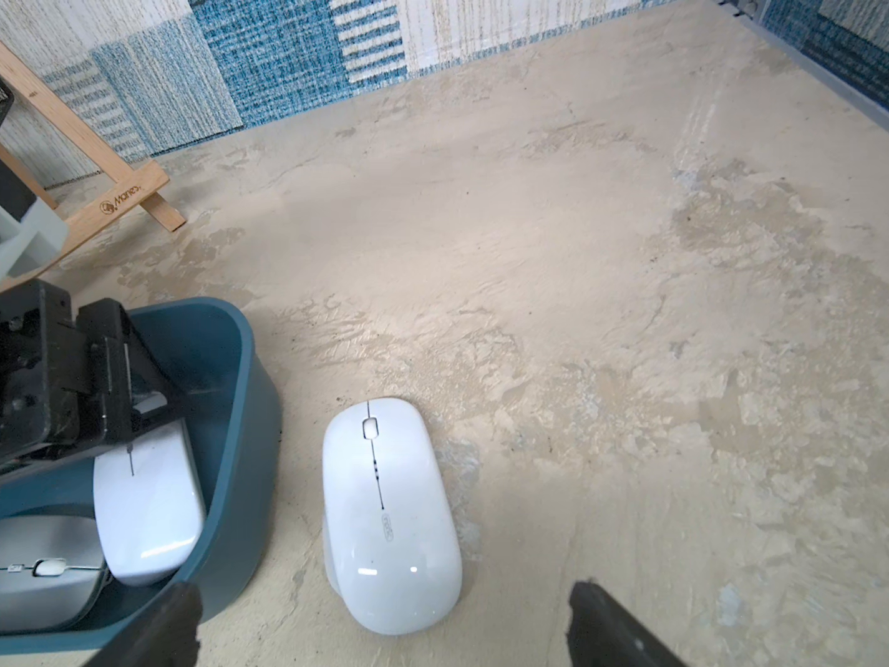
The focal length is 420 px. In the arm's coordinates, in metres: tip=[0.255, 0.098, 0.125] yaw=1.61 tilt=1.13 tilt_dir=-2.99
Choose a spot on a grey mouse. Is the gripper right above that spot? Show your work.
Grey mouse: at (22, 581)
Going straight down, the gripper lands at: (448, 663)
Offset right in the picture ≈ -0.219 m
Offset up in the picture ≈ 0.034 m
Picture right, in the arm's axes = (cos(yaw), sin(yaw)) = (cos(1.61), sin(1.61)) = (-0.039, 0.999)
Picture up, in the arm's axes = (-sin(yaw), cos(yaw)) = (-0.999, -0.039)
Move = offset right × picture right + offset up × picture up = -0.219 × (-0.039, 0.999) + 0.034 × (-0.999, -0.039) = (-0.025, -0.220) m
Target = tip + move = (0.255, 0.098) + (-0.025, -0.220) = (0.230, -0.122) m
Distance to move = √((-0.025)² + (-0.220)²) = 0.221 m
Lined up (within 0.02 m)? 0.221 ≥ 0.02, so no
